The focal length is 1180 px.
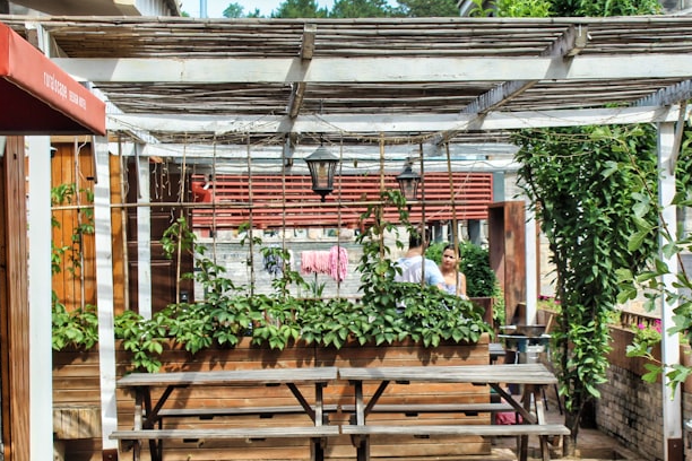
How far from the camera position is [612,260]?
9.79 m

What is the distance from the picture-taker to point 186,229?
11.1 metres

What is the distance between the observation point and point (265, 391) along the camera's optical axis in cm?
984

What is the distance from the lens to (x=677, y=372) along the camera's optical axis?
382 cm

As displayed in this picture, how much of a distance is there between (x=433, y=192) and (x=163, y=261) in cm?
802

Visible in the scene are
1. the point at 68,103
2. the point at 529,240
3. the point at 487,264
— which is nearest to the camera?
the point at 68,103

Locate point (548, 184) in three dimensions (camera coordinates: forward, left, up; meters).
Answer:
(10.05, -1.74, 0.39)

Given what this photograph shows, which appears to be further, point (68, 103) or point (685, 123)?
point (685, 123)

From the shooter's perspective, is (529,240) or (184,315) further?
(529,240)

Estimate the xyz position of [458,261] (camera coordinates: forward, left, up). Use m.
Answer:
(10.85, -1.04, -0.29)

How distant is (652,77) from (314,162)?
13.3 feet

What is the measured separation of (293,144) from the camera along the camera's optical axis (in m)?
11.8

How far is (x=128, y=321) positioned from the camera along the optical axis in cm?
999

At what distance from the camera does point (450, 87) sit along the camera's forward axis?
8690mm

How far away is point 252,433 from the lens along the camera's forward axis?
8652mm

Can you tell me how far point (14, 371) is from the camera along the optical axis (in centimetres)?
690

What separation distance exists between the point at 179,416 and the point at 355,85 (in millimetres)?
3142

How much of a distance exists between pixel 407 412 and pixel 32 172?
13.0 feet

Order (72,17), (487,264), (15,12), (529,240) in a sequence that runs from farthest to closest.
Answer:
(487,264)
(529,240)
(15,12)
(72,17)

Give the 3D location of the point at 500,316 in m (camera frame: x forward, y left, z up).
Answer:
(20.21, -2.67, -1.50)

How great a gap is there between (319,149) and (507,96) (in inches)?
107

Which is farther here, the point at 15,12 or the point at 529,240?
the point at 529,240

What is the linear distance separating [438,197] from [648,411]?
37.9 ft
